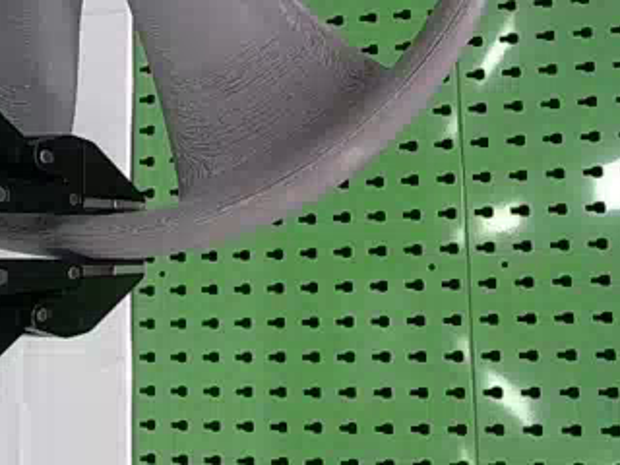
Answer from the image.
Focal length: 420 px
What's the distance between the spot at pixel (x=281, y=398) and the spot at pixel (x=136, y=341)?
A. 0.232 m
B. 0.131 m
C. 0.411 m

A. 0.232 m

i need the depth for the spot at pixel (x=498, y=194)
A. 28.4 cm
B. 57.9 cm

B. 57.9 cm

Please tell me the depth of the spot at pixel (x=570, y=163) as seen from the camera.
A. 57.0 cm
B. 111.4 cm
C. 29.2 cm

A. 57.0 cm

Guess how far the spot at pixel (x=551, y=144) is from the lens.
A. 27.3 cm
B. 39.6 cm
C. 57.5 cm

C. 57.5 cm

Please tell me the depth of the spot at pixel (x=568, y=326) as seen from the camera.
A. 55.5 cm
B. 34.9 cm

A. 55.5 cm

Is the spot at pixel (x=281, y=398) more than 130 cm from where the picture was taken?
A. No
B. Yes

A. No

